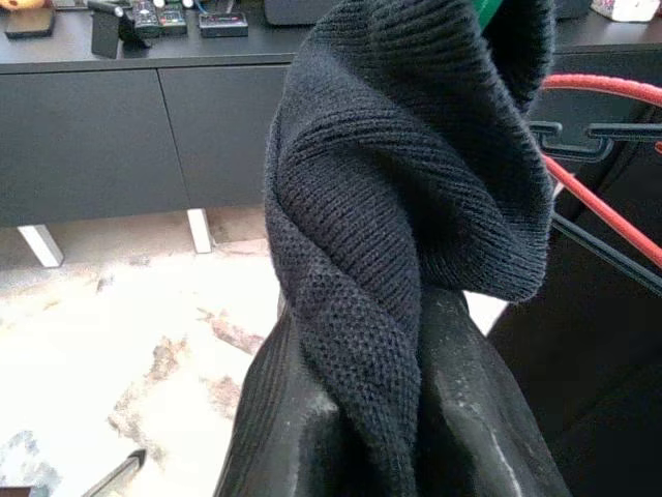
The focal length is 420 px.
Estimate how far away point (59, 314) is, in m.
0.973
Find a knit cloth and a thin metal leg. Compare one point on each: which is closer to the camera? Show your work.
Knit cloth: at (408, 181), depth: about 6.5 cm
Thin metal leg: at (37, 237), depth: about 98.9 cm
Comparison: 6.5 < 98.9
Closer: knit cloth
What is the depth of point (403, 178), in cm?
6.4
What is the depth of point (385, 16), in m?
0.064
